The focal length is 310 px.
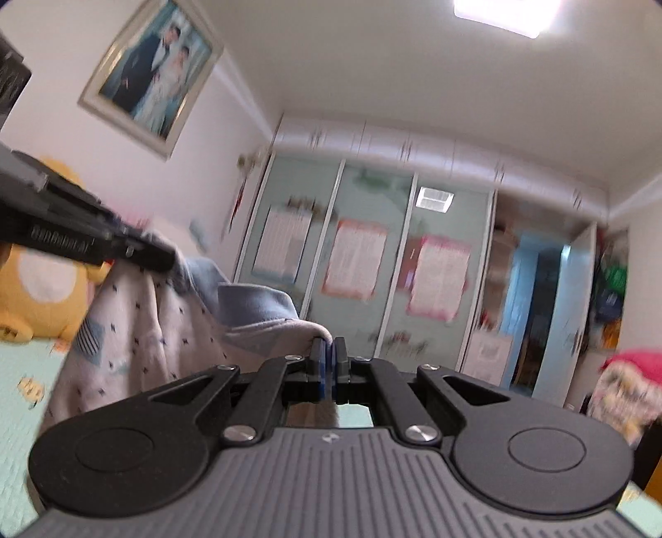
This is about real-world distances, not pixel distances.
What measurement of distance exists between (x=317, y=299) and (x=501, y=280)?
163.3 cm

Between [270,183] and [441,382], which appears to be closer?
[441,382]

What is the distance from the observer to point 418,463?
46 mm

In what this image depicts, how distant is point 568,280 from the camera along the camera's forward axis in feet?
8.23

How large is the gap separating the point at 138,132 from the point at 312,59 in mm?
1427

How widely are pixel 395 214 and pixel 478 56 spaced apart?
1464 mm

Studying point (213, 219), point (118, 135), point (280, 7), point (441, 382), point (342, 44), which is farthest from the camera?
point (213, 219)

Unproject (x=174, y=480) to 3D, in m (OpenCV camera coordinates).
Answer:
(-0.027, 0.035, 0.038)

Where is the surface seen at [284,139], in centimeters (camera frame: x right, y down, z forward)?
(-45.9, -126.8, 277.8)

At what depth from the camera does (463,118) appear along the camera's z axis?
218.9 cm

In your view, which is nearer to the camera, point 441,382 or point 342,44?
point 441,382

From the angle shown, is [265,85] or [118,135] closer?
[118,135]

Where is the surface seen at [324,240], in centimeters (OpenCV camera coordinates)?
(-7.0, -25.7, 261.7)

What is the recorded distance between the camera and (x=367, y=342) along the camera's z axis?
2.46 m

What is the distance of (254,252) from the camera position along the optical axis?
272.1 centimetres

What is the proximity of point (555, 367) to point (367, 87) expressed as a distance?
10.017ft

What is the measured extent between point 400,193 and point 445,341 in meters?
1.29

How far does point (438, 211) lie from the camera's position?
244.8 centimetres

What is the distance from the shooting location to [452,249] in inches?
94.14

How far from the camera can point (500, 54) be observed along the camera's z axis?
4.575 feet

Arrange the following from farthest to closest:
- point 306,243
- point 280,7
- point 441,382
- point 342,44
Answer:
point 306,243 → point 342,44 → point 280,7 → point 441,382

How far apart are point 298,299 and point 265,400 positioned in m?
2.55

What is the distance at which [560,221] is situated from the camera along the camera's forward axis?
2.40 meters
